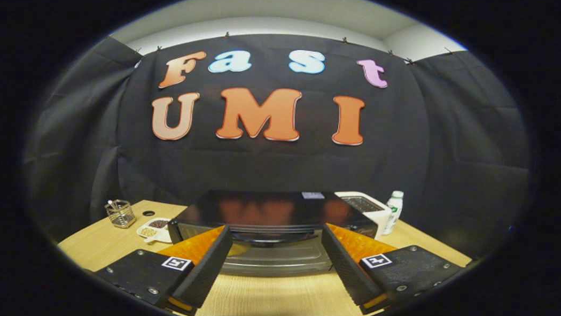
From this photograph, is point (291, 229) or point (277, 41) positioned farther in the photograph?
point (277, 41)

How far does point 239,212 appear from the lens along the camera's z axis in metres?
0.303

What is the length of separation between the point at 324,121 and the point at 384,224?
641 millimetres

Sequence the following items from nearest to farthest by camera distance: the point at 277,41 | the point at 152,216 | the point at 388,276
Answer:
the point at 388,276 < the point at 152,216 < the point at 277,41

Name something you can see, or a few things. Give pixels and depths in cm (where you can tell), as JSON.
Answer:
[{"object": "plastic bottle", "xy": [394, 212]}, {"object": "wire basket", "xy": [121, 213]}, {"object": "black toaster oven", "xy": [272, 209]}, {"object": "white appliance", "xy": [365, 206], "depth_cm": 46.8}, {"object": "dark handle", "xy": [272, 236], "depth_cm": 22.8}, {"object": "wooden table", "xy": [272, 297], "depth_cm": 22.8}]

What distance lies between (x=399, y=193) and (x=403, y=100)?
761mm

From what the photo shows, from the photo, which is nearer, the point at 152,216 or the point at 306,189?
the point at 152,216

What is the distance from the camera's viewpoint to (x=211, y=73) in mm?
832

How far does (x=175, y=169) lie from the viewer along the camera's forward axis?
87.6 cm

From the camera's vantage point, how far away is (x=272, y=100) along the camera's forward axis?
0.856 meters

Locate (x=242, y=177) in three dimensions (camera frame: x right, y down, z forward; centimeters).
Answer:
(-19.8, 11.6, 88.4)

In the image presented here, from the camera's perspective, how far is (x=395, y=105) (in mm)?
851

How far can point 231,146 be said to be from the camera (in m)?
0.872

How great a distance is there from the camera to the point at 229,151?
87.2 cm

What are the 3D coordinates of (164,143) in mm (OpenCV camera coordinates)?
(-678, -109, 865)

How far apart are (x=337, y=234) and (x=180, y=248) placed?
124 mm

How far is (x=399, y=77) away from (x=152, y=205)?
1.695 meters

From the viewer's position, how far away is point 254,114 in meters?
0.860
